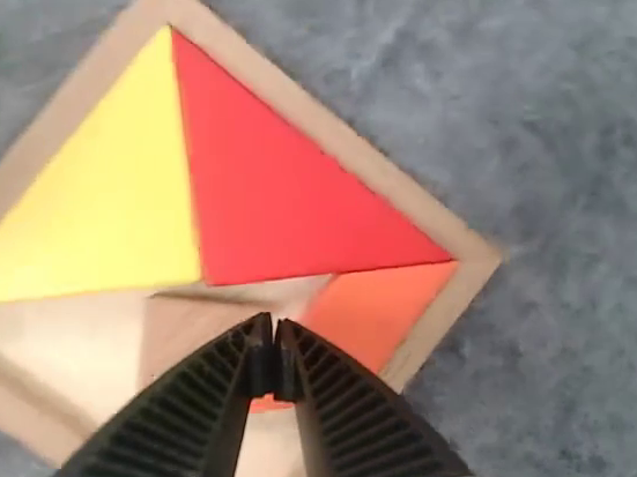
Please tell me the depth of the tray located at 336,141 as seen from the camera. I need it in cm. 14.9
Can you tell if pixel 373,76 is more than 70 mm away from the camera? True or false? True.
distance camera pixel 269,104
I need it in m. 0.145
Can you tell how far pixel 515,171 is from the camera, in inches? 6.3
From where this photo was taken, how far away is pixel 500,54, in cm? 15.9
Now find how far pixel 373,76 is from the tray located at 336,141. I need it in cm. 2.3
